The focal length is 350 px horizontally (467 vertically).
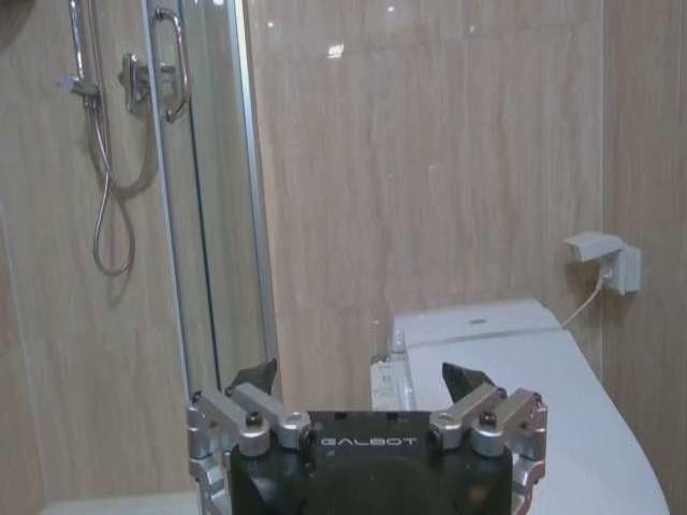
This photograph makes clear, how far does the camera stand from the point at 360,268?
111.4 centimetres

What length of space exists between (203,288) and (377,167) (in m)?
0.596

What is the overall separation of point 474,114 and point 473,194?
0.609 ft

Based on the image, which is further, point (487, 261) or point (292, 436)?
point (487, 261)

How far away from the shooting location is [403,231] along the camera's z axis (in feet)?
3.631

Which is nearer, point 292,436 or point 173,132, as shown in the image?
point 292,436

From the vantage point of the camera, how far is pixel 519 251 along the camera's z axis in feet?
3.623

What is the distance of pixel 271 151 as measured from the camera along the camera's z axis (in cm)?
110.2

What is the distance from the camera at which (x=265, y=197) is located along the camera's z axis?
1.113m

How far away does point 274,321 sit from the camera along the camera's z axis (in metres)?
1.127

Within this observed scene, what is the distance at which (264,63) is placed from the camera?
108.1 cm

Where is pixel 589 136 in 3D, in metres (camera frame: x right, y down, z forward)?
(0.751, -0.290, 1.071)

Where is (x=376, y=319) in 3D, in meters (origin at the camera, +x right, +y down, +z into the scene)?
(0.093, 0.138, 1.120)

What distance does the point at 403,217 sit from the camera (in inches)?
43.49

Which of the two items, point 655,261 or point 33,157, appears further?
point 33,157

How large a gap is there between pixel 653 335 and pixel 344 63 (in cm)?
104.1

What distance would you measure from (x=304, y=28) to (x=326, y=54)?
90 mm

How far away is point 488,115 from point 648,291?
56.8 centimetres

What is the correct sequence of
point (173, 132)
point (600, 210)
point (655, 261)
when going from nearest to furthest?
point (173, 132) < point (655, 261) < point (600, 210)

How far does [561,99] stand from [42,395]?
1.854 m

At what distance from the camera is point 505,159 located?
1.088 m

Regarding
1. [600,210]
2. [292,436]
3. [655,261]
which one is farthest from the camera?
[600,210]

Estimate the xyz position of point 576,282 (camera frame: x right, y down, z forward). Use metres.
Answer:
(0.727, 0.050, 1.097)
